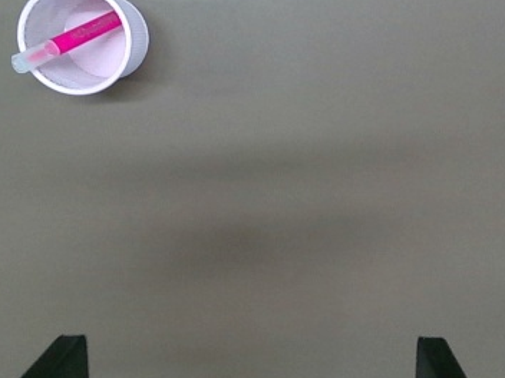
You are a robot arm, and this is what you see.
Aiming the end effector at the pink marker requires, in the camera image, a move up.
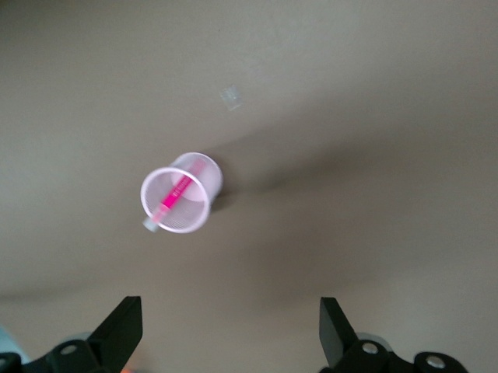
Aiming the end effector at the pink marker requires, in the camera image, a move up.
